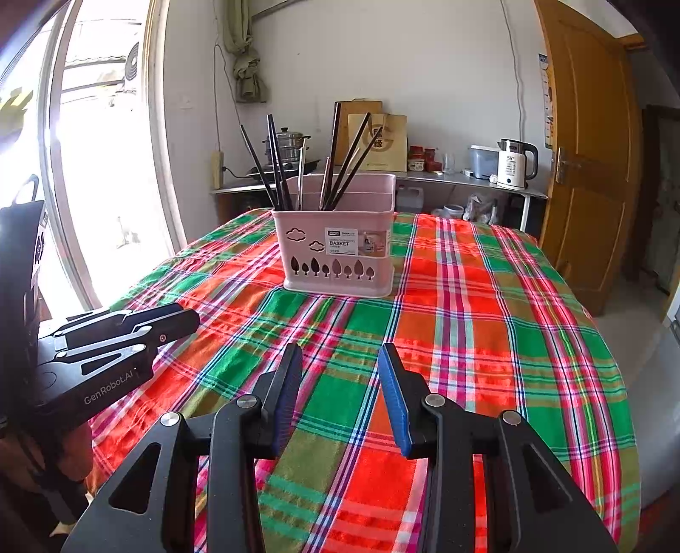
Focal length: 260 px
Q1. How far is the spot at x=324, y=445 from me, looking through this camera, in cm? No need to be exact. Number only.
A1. 17

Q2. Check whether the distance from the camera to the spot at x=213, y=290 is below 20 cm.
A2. Nope.

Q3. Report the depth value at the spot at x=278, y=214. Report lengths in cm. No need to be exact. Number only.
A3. 30

